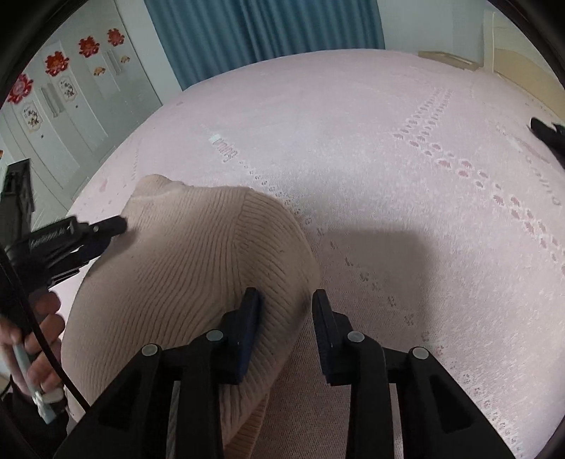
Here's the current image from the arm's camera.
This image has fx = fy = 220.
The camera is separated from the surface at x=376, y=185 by 0.194 metres.
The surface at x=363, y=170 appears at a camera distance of 0.211 metres.
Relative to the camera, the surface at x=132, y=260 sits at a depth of 0.136 metres.
